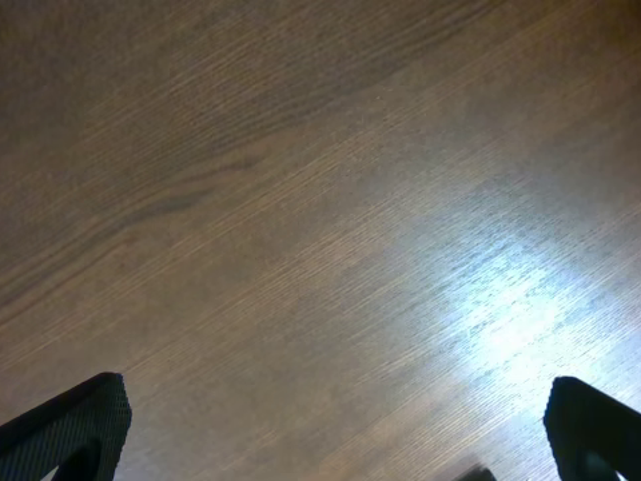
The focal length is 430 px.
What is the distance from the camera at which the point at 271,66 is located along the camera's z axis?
0.944 ft

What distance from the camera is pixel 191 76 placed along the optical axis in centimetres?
28.3

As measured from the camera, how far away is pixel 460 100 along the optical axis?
30.6cm

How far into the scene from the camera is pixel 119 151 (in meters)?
0.286

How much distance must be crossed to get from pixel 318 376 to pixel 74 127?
0.240 metres

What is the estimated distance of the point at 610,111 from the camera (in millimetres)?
322

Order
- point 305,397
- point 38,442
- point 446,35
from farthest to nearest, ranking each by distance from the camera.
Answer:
point 305,397
point 446,35
point 38,442

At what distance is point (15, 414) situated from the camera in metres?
0.308

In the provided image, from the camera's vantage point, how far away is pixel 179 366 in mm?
316

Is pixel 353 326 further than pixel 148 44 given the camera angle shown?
Yes

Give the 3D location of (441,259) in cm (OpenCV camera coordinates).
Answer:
(9.2, 1.5, 32.6)

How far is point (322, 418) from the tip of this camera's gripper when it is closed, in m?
0.264

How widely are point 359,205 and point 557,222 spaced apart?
159 millimetres

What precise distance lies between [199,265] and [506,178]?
0.766 feet

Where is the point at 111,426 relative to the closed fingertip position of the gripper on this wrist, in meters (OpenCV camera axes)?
(-0.047, 0.004, -0.004)

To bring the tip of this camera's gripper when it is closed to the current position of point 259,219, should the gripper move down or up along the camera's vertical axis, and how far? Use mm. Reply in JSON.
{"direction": "up", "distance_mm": 49}

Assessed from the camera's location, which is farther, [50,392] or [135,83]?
[50,392]

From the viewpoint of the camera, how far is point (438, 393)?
0.345m

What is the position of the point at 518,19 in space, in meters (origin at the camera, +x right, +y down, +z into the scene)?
(0.142, -0.158, 0.301)

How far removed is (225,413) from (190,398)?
28 mm

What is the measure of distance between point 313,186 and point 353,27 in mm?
110

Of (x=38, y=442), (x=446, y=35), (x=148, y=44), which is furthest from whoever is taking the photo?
(x=446, y=35)

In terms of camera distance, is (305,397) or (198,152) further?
(305,397)

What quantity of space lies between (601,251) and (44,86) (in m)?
0.419

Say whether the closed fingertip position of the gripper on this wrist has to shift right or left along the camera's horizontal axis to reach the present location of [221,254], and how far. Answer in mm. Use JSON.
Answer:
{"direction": "left", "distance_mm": 72}

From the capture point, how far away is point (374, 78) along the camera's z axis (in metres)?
0.297

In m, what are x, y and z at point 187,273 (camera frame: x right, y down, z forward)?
(-0.092, 0.023, 0.305)
